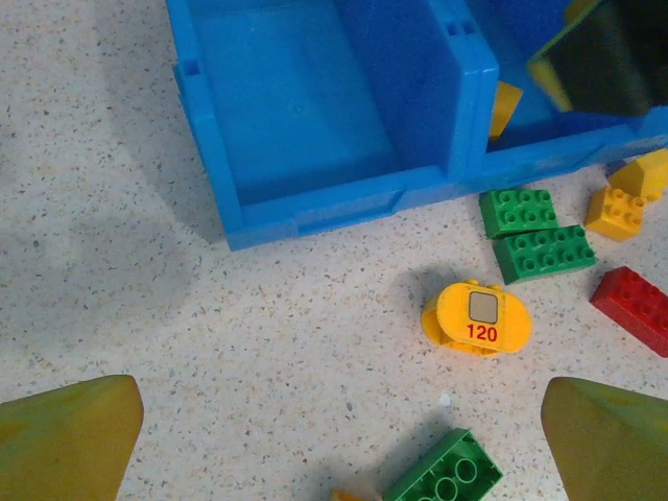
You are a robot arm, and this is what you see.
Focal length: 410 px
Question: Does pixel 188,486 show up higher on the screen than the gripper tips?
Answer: no

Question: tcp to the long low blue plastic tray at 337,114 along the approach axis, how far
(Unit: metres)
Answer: 0.274 m

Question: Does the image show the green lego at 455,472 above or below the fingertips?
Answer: below

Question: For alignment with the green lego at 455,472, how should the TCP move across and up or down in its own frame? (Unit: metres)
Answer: 0.067 m right / 0.147 m down

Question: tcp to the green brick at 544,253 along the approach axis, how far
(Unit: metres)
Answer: 0.193 m

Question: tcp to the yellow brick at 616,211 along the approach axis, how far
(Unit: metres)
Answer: 0.224 m

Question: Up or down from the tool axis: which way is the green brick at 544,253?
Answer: down

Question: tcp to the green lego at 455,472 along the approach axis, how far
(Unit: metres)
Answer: 0.083 m

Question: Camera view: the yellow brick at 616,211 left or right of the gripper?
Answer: right

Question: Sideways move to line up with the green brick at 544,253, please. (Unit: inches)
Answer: 5.8 in right

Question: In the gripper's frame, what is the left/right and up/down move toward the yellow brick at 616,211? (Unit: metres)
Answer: 0.210 m right / 0.041 m down

